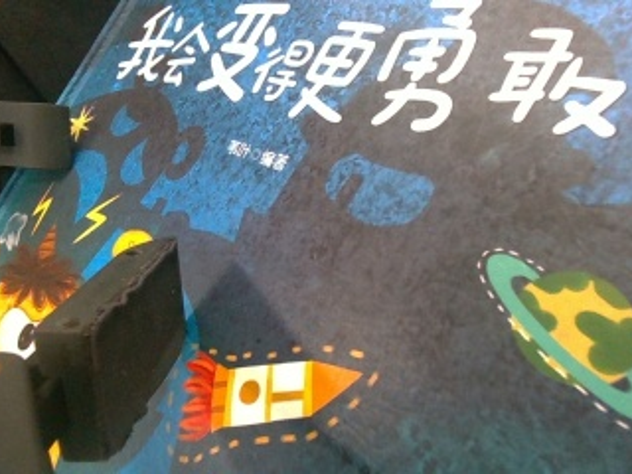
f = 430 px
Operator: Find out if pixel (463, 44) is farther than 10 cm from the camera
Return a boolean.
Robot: False
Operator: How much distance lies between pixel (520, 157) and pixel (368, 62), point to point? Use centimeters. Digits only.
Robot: 4.2
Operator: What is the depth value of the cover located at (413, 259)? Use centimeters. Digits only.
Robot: 7.2
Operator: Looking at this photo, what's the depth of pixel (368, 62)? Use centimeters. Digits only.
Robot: 9.5
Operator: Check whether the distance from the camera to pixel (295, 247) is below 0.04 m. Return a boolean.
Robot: False
